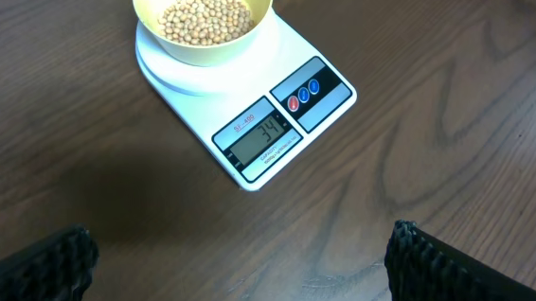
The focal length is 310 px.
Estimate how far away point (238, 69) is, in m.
0.285
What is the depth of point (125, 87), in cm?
31.4
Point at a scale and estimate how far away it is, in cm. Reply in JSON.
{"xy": [257, 103], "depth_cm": 28.9}
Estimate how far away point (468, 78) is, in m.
0.337
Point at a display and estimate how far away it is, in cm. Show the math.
Position in the image: (261, 136)
Opposite edges: (237, 157), (278, 123)
Size in the image = sqrt((278 - 237)^2 + (157 - 123)^2) = 53 px
Real size: about 5.0 cm
Depth = focal length * real size / size in the image = 310 * 5.0 / 53 = 29.2 cm
